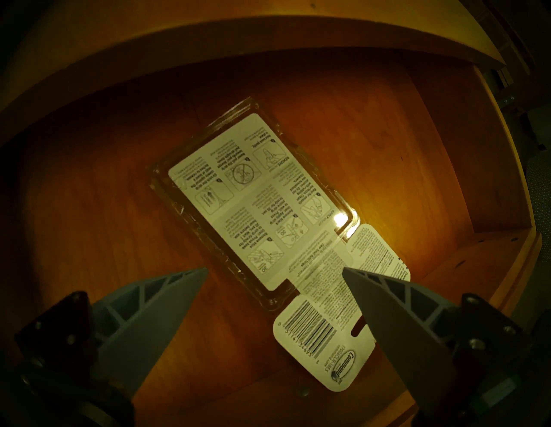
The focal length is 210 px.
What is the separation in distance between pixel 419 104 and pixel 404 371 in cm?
26.8

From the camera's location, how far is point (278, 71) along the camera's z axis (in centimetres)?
17.3

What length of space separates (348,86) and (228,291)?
213 millimetres

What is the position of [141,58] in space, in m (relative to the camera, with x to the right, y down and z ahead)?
(-0.044, -0.051, 0.057)

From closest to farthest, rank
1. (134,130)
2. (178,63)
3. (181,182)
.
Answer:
(178,63)
(181,182)
(134,130)

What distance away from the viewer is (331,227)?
0.441 ft

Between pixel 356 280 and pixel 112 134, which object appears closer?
pixel 356 280

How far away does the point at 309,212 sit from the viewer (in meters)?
0.13

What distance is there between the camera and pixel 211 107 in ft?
0.51

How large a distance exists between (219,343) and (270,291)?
0.195 ft

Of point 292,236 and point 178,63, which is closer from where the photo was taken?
point 178,63

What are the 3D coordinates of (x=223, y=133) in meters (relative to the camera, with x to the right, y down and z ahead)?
(-0.031, -0.050, 0.125)

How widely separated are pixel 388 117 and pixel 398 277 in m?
0.16

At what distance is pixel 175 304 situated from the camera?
8.2 centimetres

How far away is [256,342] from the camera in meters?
0.14

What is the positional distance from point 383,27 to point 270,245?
0.415 feet

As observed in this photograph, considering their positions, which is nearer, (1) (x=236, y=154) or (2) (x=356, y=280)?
(2) (x=356, y=280)

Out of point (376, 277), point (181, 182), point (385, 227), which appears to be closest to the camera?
point (376, 277)

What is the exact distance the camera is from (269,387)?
128 millimetres

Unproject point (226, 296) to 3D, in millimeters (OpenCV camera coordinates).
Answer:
(-33, 57, 142)

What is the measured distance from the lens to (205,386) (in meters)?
0.13

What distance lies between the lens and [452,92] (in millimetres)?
181

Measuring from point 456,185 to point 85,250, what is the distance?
1.165 feet
